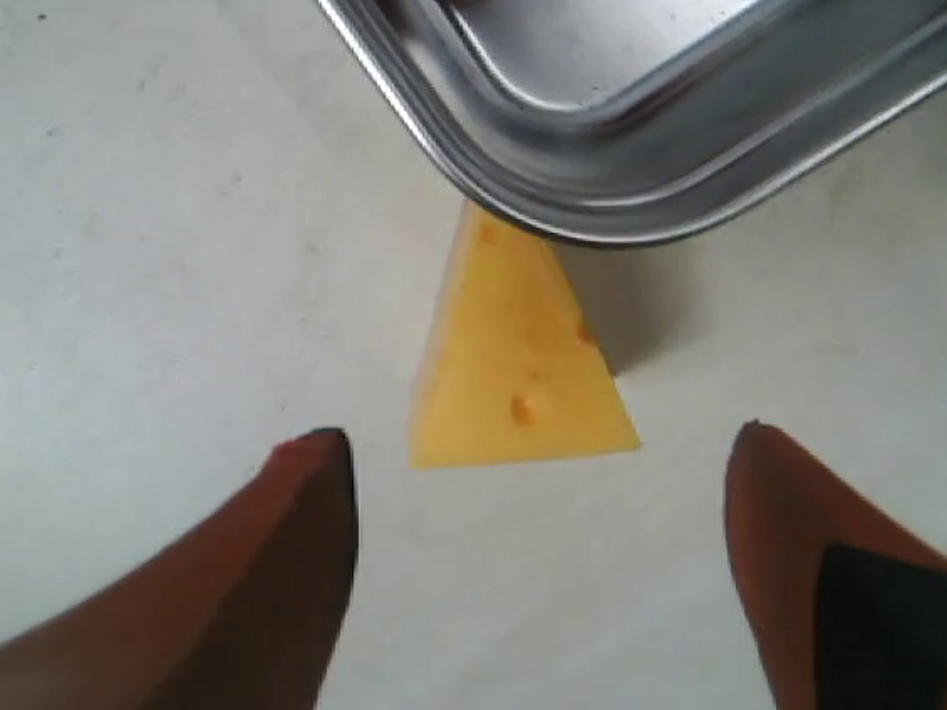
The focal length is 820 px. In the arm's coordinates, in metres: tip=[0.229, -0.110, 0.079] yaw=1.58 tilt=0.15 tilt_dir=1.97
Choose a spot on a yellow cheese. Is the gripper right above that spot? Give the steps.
Yellow cheese: at (515, 387)
Spot straight below the gripper: (505, 350)
Error right in the image ≈ 0.002 m
Error up in the image ≈ -0.008 m
Image right, in the arm's axes = (cos(yaw), sin(yaw)) = (cos(1.58), sin(1.58)) = (-0.009, 1.000)
Image up, in the arm's axes = (-sin(yaw), cos(yaw)) = (-1.000, -0.009)
Move = error right × image right + error up × image up = 0.002 × (-0.009, 1.000) + (-0.008) × (-1.000, -0.009) = (0.008, 0.002) m
Target = tip + move = (0.229, -0.110) + (0.008, 0.002) = (0.237, -0.108) m
Length of the move = √(0.008² + 0.002²) = 0.008 m
Lined up (within 0.02 m)? 0.008 < 0.02, so yes
